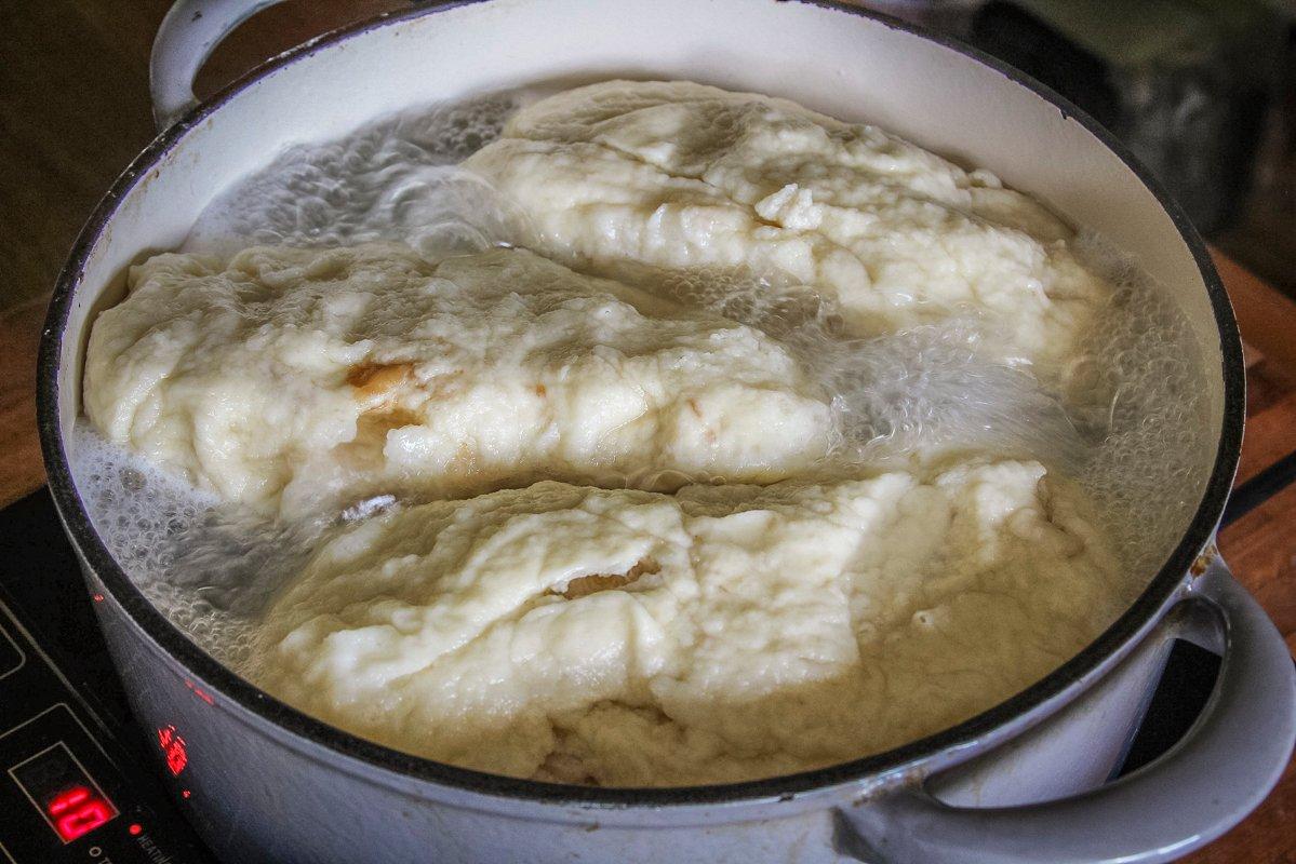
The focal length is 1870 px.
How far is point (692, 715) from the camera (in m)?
0.40
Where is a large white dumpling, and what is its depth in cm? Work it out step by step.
Pixel: (691, 623)
Endpoints: (257, 656), (1119, 591)
Size in the image = sqrt((1119 - 257)^2 + (656 - 591)^2) = 864 px
Physical size: about 18.8 cm
Distance from the camera = focal length * physical size / size in the image = 1870 * 18.8 / 864 = 40.7 cm
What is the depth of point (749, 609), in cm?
41.0
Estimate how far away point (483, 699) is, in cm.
39.5
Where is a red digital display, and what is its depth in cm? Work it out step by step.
Pixel: (64, 793)
Endpoints: (30, 758), (97, 826)
Size in the image = sqrt((97 - 30)^2 + (826 - 758)^2) = 95 px
Physical size: about 2.3 cm
Distance from the camera = focal length * physical size / size in the image = 1870 * 2.3 / 95 = 45.3 cm
